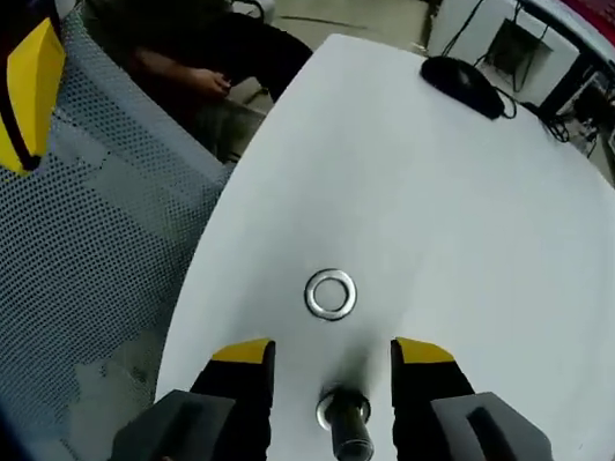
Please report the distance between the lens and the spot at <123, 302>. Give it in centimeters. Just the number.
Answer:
15.3
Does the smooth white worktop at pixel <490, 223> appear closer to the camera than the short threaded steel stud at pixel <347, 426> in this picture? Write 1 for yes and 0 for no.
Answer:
0
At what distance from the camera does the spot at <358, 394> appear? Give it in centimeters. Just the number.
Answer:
13.3
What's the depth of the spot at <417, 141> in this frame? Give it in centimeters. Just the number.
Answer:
20.3
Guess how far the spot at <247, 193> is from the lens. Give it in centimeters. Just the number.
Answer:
19.5
